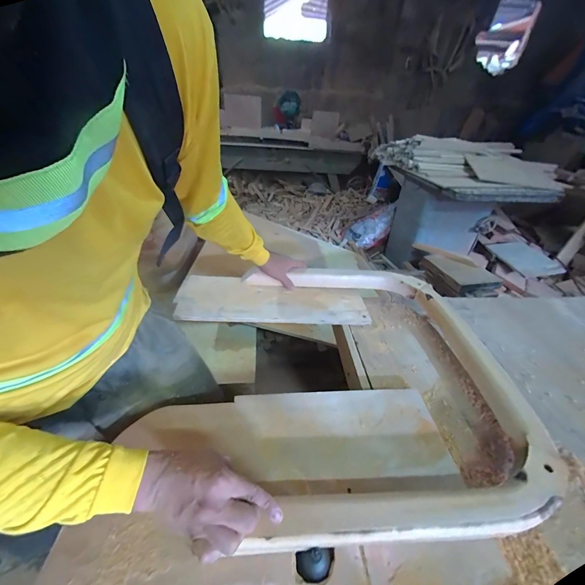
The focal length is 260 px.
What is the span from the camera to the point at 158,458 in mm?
315

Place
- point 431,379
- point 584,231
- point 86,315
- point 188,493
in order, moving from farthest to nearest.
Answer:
point 584,231 > point 431,379 > point 188,493 > point 86,315

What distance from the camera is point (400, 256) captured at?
2023 millimetres

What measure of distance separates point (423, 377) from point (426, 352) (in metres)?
0.08

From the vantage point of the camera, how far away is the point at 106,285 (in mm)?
248

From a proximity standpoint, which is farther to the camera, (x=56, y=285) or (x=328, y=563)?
(x=328, y=563)

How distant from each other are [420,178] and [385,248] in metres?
0.68

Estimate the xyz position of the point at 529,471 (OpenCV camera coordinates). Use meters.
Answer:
(0.330, 0.250, 0.360)

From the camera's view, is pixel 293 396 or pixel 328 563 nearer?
pixel 328 563

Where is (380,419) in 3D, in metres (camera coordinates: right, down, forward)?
(0.154, 0.221, 0.449)

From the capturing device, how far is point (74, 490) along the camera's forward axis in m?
0.26

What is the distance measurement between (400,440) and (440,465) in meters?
0.06

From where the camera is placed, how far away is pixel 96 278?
0.755 feet

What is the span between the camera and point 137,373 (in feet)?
1.49

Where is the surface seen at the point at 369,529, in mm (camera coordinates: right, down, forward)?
(91, 278, 303)

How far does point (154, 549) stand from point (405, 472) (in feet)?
1.12

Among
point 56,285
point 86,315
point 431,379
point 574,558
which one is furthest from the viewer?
point 431,379

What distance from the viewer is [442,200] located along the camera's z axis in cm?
150.7

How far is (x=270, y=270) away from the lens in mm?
699

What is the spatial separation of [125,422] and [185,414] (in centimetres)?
13.2

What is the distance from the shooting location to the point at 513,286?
187.1cm

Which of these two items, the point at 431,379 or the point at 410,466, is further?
the point at 431,379
